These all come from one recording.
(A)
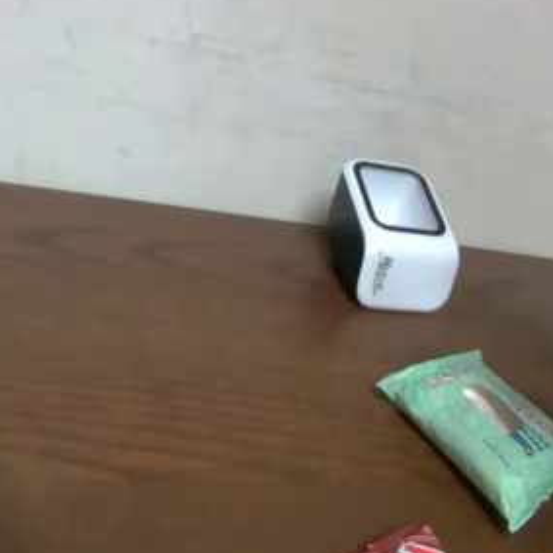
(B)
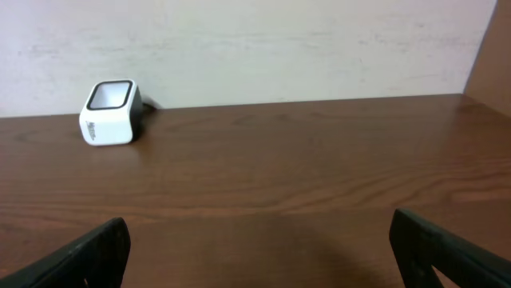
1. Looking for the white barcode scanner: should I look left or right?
left
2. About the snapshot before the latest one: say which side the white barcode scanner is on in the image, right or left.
right
